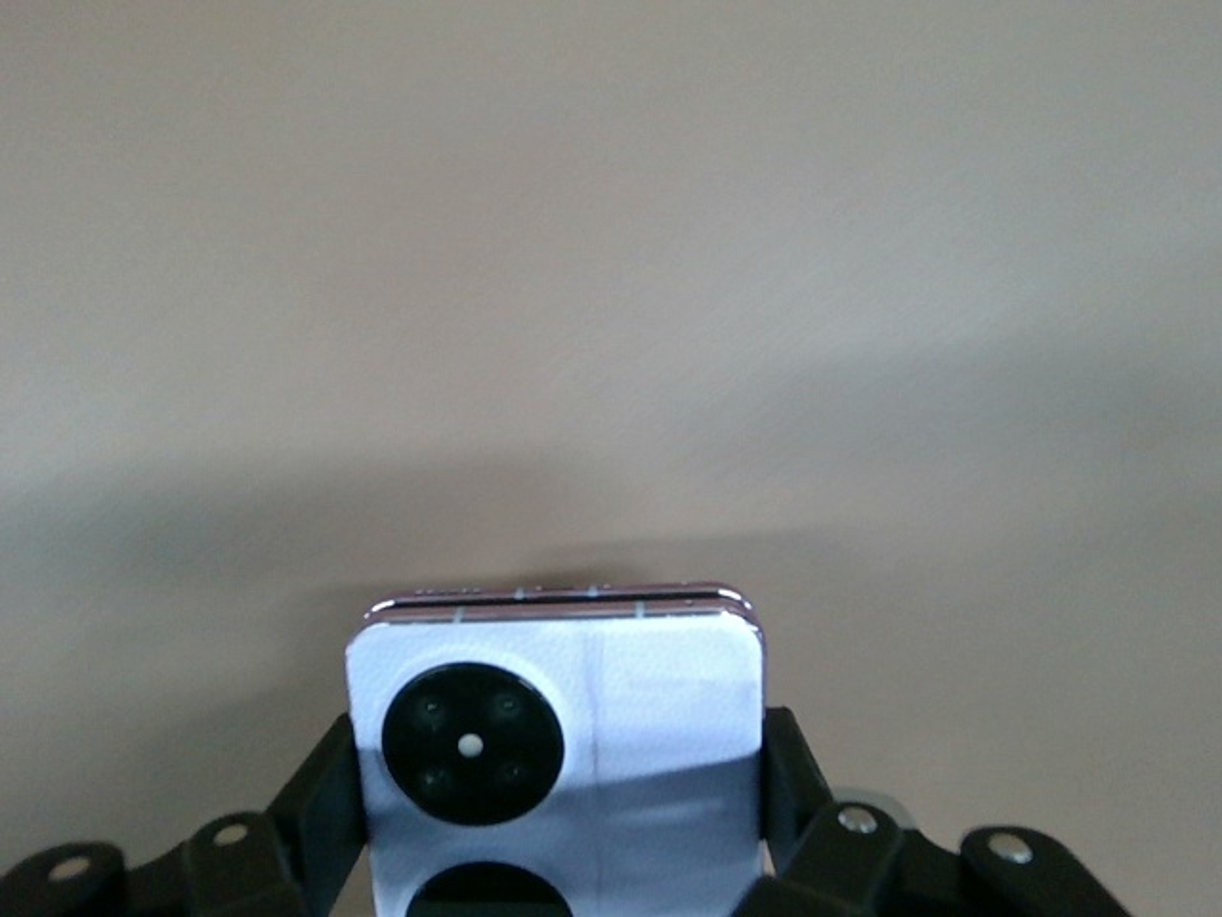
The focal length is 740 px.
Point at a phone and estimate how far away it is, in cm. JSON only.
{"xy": [558, 734], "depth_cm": 13.1}
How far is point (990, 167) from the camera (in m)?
0.205
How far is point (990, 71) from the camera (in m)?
0.204
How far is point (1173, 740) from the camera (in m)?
0.218
